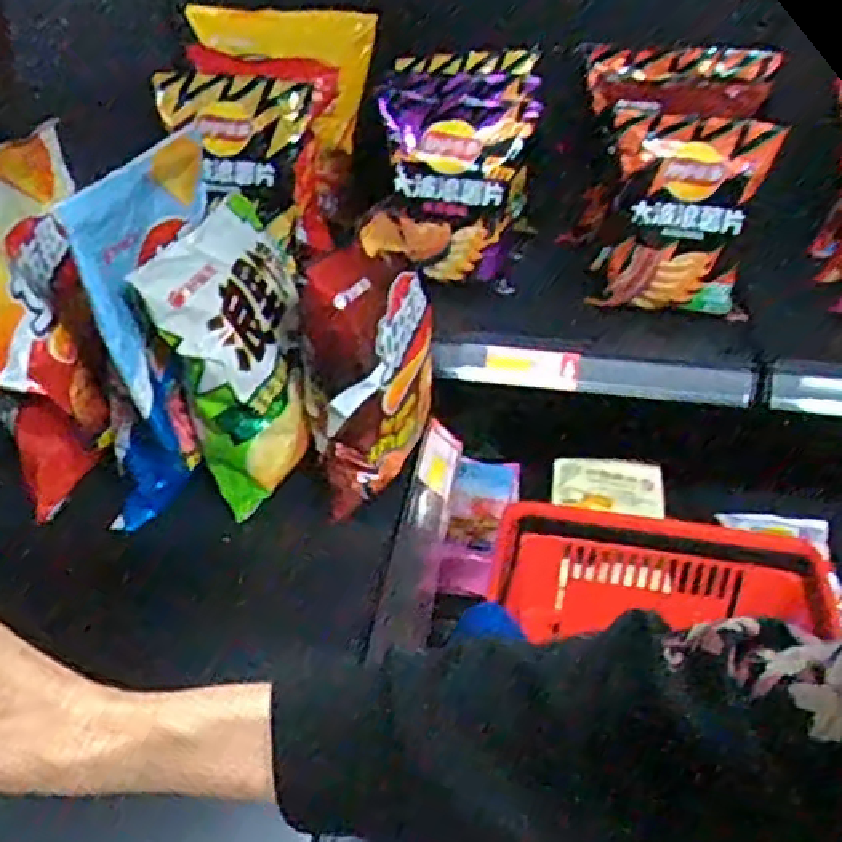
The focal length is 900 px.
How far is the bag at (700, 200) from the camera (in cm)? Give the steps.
Endpoints: (699, 117), (674, 309)
Actual size ≈ 20.0 cm
Size in the image = √((699 − 674)² + (309 − 117)²) = 194 px
Distance from the camera = focal length × actual size / size in the image = 900 × 20.0 / 194 = 92.8 cm
